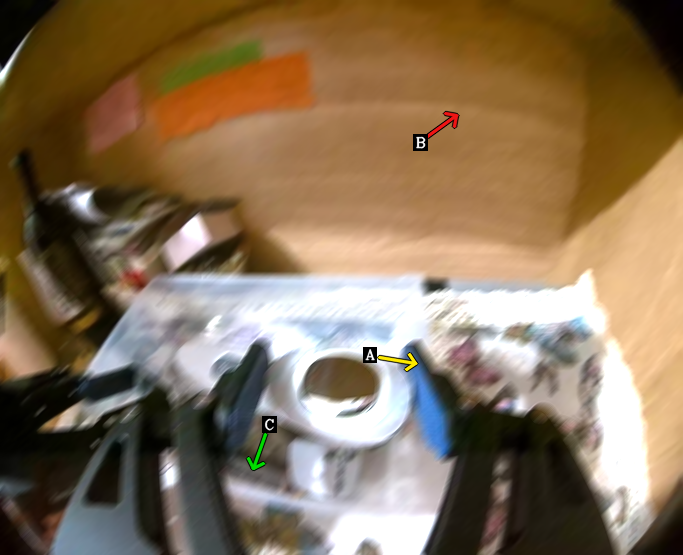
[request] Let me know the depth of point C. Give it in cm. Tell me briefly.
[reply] Depth: 15.1 cm.
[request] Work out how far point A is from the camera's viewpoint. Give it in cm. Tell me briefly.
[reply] Point A sits about 9.8 cm away.
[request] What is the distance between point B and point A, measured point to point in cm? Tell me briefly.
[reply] ~24.0 cm
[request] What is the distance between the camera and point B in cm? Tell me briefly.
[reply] 20.1 cm from the camera.
